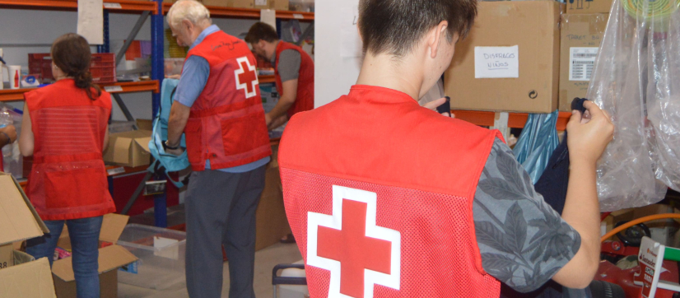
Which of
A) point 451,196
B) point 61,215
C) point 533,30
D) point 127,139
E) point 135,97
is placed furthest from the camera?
point 135,97

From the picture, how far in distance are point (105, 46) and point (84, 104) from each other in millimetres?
2218

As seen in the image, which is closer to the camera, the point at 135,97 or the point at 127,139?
the point at 127,139

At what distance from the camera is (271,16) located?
5.80 meters

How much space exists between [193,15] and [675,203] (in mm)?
2473

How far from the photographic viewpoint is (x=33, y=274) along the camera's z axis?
1.77 meters

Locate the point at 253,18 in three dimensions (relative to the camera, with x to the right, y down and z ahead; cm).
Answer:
(-84, -127, 633)

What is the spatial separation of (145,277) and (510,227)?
145 inches

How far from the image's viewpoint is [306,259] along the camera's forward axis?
120 cm

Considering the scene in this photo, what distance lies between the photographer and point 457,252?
1.02 metres

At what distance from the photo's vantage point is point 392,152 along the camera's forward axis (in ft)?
3.40

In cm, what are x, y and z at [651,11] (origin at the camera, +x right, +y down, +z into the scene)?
(83, -37, 178)

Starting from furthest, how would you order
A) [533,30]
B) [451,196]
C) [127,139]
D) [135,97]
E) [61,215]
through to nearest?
[135,97] > [127,139] > [61,215] > [533,30] > [451,196]

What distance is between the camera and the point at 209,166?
317 cm

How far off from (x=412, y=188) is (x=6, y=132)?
2.91m

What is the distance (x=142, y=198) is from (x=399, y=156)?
519 cm

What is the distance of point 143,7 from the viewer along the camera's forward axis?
15.4 ft

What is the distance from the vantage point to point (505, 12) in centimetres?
206

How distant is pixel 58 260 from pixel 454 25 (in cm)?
312

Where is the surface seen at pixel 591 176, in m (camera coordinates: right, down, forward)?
(0.44, 0.05, 1.17)

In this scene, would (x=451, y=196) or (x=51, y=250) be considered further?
(x=51, y=250)

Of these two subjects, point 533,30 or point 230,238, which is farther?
point 230,238

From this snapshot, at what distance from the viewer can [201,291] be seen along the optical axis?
3200 millimetres
